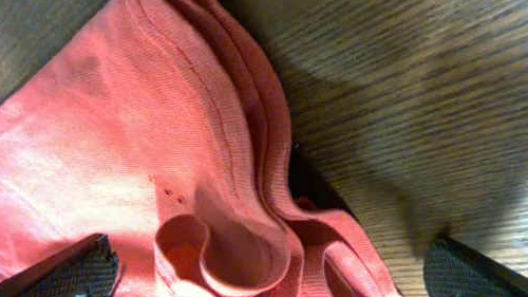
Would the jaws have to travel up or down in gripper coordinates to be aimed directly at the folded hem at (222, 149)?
up
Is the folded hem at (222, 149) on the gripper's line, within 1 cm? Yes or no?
no
